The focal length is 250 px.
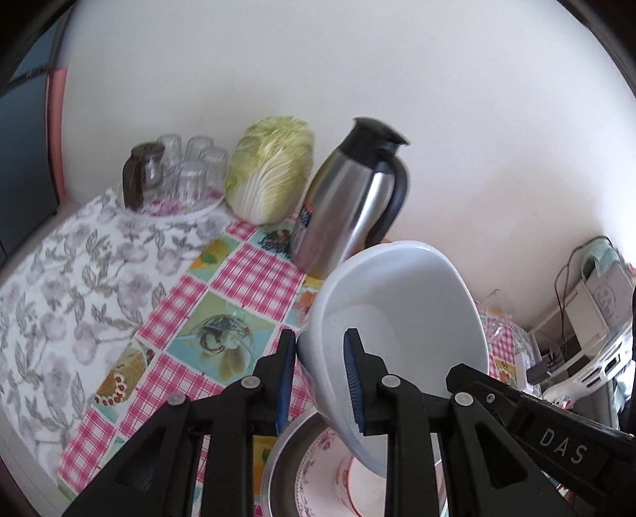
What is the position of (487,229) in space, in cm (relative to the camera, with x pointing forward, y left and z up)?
(50.0, -43.0, 11.0)

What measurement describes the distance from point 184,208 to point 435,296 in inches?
18.06

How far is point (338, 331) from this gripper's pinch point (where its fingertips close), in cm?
2.4

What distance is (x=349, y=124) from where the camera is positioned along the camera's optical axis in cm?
44.0

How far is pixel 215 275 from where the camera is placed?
36.4 centimetres

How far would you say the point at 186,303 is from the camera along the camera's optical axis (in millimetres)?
313

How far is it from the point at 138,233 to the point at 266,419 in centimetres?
44.5

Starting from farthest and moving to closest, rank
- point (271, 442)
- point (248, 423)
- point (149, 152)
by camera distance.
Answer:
point (149, 152) > point (271, 442) > point (248, 423)

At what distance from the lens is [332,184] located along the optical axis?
1.115 ft

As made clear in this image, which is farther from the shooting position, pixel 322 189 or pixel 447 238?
pixel 447 238

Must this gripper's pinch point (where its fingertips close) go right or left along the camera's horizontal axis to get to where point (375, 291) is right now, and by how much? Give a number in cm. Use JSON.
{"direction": "right", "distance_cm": 3.6}

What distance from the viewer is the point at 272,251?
44.7 cm

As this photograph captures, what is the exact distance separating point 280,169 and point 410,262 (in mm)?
304

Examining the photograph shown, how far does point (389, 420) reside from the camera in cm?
6.4

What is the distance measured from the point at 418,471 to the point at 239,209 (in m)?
0.454

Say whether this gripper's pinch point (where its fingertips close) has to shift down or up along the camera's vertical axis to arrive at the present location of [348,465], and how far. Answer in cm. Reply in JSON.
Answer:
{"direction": "down", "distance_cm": 13.7}

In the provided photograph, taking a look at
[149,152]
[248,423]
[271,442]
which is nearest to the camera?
[248,423]

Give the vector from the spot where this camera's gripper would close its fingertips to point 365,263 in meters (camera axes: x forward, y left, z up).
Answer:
(-0.017, -0.023, 0.040)

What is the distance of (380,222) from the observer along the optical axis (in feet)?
1.006

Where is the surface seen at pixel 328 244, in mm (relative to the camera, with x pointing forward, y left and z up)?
(395, -18, 47)

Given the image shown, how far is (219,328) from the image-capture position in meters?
0.309

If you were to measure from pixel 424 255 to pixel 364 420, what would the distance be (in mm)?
94

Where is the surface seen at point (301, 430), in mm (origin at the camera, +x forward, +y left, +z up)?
(205, 16, -155)

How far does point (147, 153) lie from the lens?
0.349 meters

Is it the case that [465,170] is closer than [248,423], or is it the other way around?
[248,423]

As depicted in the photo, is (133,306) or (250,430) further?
(133,306)

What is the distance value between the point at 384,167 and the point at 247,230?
0.287 m
